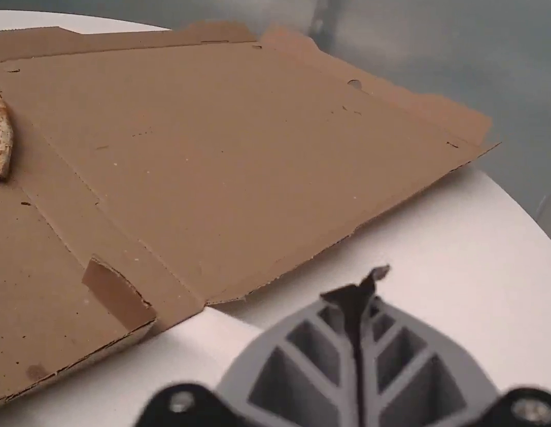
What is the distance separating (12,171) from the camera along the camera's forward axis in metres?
0.396

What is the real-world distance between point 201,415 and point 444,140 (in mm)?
556

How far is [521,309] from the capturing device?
38.1cm

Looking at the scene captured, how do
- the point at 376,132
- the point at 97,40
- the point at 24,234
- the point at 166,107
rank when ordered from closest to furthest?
the point at 24,234, the point at 166,107, the point at 376,132, the point at 97,40

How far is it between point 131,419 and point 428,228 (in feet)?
0.983

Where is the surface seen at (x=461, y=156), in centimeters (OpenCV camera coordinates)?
(20.9, -6.4, 54.7)

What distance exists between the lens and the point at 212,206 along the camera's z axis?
40.9 centimetres

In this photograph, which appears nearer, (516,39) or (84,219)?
(84,219)

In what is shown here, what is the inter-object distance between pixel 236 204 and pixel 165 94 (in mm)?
208

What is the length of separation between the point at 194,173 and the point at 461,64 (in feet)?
1.563

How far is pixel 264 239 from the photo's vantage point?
0.388 meters

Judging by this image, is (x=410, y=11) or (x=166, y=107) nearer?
(x=166, y=107)

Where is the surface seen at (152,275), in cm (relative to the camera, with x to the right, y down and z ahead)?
(-8.1, 4.0, 33.8)

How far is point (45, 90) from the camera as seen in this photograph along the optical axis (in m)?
0.513

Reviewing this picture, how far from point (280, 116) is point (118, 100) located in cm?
17.3

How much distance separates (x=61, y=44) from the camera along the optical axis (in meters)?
0.597

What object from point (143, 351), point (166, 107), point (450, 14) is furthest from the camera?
point (450, 14)

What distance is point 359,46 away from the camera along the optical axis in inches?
30.25

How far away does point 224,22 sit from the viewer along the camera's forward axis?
762mm

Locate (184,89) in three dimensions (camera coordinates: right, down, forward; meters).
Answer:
(-0.107, -0.142, 0.581)

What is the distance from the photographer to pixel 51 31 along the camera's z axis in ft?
1.947

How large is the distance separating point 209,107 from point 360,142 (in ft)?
0.559
